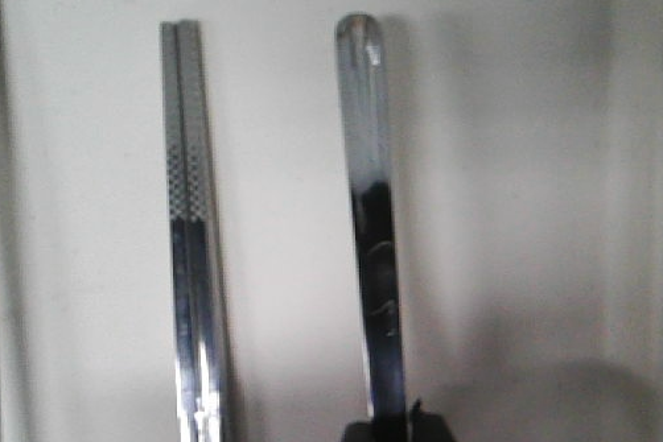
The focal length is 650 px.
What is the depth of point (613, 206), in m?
0.13
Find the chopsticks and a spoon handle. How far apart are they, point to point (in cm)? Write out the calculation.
Chopsticks: pixel (193, 321), depth: about 13.7 cm
Spoon handle: pixel (369, 188), depth: about 11.4 cm
Difference in the image plane: about 4.5 cm
Depth difference = 13.7 - 11.4 = 2.3 cm
Straight-line distance = sqrt(difference in the image plane^2 + depth difference^2) = sqrt(4.5^2 + 2.3^2) = 5.1 cm
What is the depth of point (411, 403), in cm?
13.5
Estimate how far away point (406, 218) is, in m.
0.13
